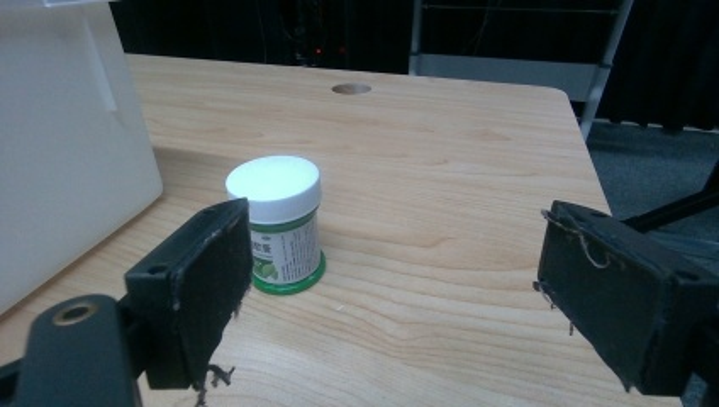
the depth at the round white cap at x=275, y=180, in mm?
Looks like 158 millimetres.
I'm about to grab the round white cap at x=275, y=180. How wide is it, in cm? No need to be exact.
About 4 centimetres across.
